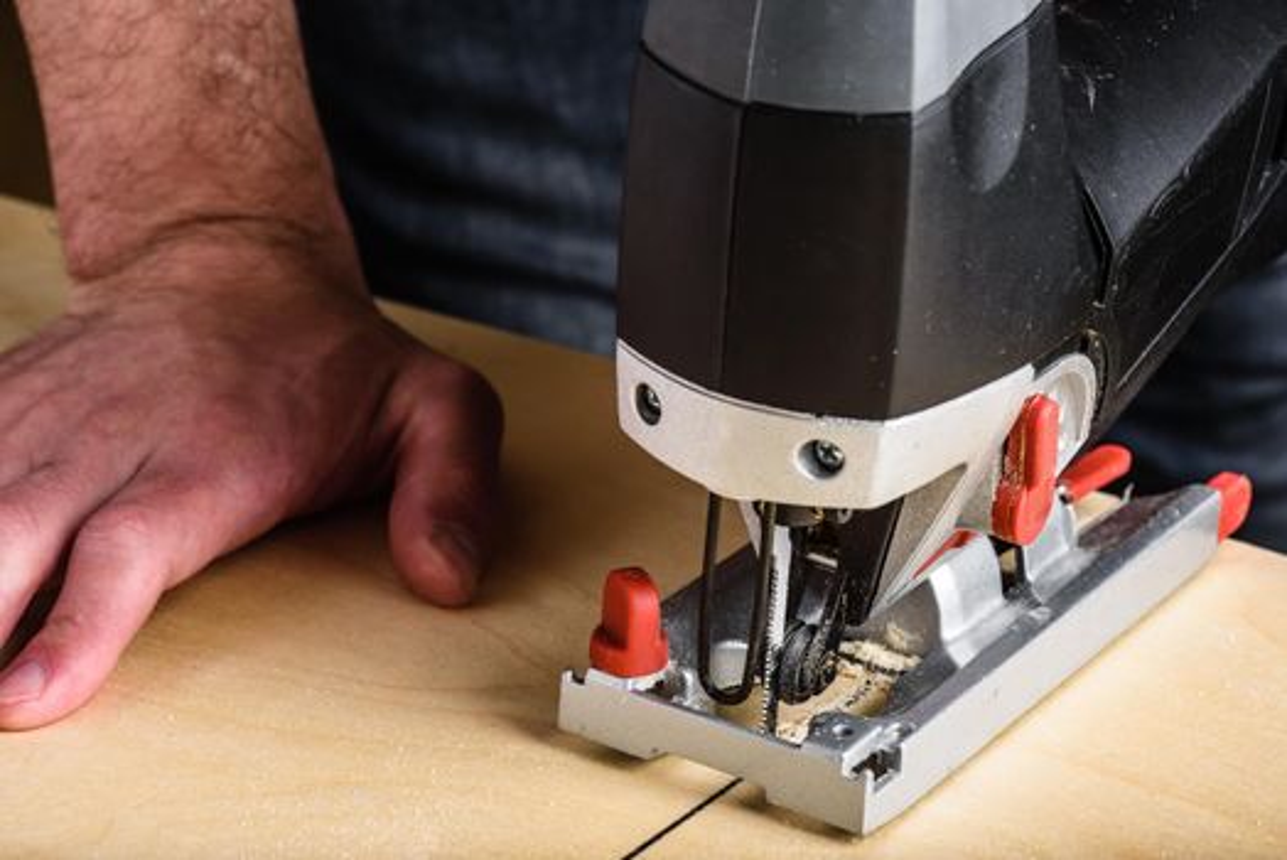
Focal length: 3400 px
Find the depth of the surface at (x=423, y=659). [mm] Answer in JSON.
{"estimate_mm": 855}
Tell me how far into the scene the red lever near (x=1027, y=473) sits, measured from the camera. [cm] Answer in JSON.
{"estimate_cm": 80.4}
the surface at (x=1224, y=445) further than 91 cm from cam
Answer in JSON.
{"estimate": true}
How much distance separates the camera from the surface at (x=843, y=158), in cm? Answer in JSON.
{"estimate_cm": 71.6}
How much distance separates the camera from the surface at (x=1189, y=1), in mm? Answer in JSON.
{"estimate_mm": 837}
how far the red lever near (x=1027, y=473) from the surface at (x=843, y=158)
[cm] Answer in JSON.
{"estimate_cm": 12.0}
